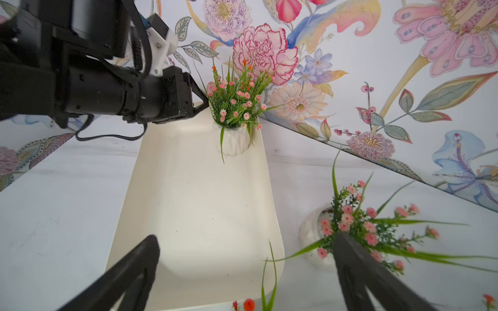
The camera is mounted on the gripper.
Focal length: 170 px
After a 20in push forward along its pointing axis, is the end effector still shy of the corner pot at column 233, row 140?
no
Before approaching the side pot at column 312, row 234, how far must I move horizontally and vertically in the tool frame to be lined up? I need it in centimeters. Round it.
The in-plane displacement from the gripper axis to the side pot at column 312, row 234 amounts to 11cm to the right and 14cm down.
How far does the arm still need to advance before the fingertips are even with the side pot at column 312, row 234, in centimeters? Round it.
The side pot at column 312, row 234: 13cm.
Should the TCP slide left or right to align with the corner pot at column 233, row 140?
Easy: left.
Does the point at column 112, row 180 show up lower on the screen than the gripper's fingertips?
No.
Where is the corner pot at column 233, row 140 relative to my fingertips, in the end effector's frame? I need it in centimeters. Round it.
Move 2cm to the left, 6cm down and 28cm forward.
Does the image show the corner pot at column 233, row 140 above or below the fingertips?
In the image, the corner pot at column 233, row 140 is above the fingertips.
